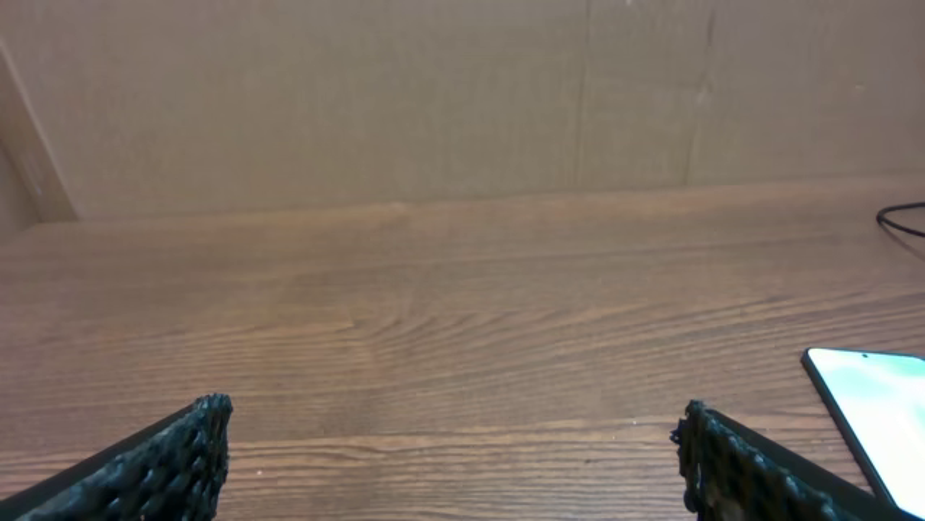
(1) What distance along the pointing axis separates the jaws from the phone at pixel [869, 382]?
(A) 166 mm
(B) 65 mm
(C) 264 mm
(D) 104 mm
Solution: A
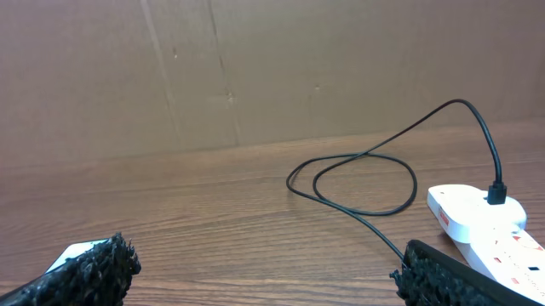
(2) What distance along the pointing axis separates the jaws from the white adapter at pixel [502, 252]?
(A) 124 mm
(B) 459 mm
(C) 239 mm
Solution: A
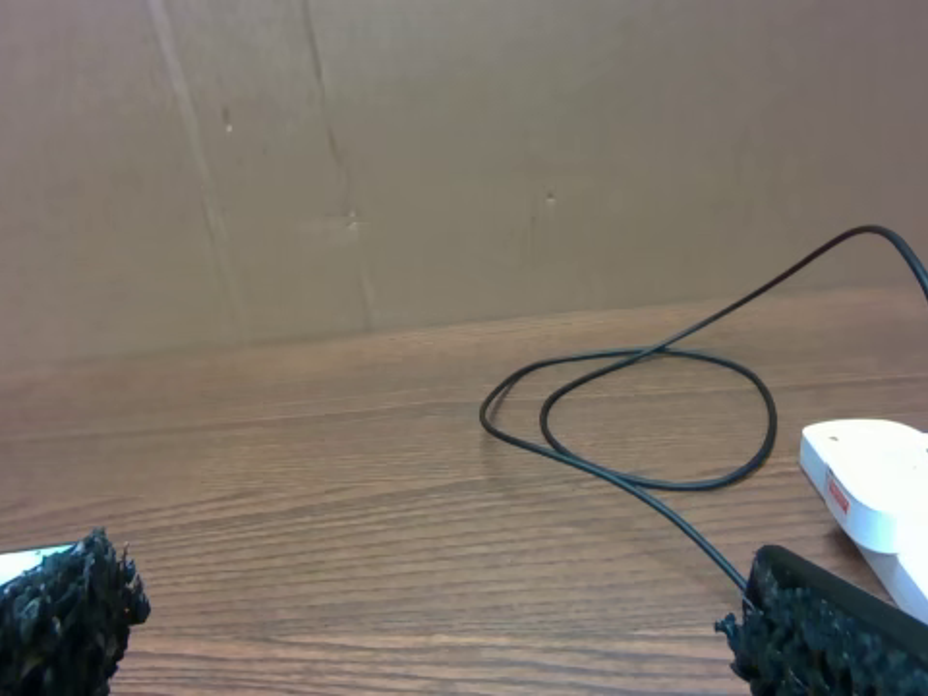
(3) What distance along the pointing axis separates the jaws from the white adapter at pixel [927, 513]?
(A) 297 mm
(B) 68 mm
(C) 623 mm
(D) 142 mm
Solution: D
